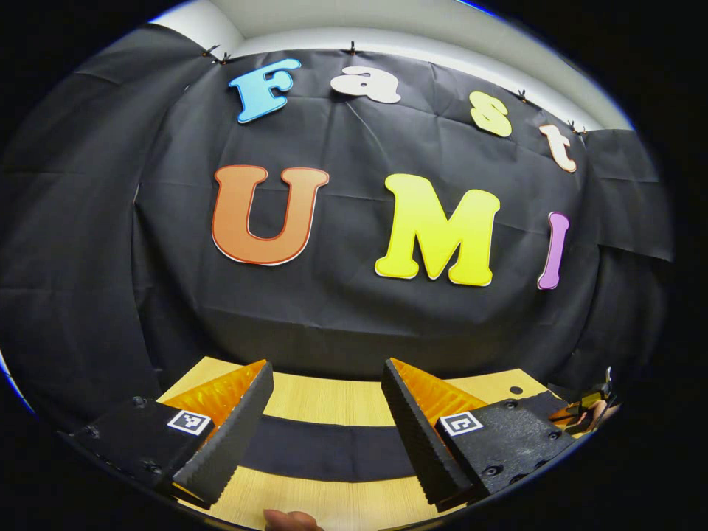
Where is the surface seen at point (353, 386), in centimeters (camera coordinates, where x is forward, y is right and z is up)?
(55.0, 0.6, -36.2)

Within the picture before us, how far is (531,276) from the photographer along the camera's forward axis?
60.5 cm

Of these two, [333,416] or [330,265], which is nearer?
[333,416]

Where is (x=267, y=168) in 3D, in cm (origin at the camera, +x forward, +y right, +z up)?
(53.7, -22.0, 29.0)

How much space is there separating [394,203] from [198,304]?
597 millimetres

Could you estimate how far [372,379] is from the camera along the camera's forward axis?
0.590 metres

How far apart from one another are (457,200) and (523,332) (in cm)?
55.3

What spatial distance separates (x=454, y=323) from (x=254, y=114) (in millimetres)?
896

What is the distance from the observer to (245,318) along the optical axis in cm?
54.2

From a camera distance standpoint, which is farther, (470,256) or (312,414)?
(470,256)

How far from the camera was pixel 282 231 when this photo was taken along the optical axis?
1.787 feet

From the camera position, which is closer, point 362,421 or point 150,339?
point 362,421

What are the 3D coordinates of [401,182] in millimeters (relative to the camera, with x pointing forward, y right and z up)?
(554, 123, 237)

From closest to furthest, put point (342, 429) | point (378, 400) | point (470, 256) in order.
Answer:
point (342, 429) → point (378, 400) → point (470, 256)

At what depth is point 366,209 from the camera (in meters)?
0.556

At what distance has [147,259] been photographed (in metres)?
0.507

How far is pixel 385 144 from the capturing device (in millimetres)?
551

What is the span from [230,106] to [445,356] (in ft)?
3.566

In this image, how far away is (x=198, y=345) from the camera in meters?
0.565

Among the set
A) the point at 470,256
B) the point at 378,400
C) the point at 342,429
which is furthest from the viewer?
the point at 470,256

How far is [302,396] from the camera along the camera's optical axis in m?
0.468

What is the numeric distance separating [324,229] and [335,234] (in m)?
0.029

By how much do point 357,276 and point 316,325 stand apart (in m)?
0.171
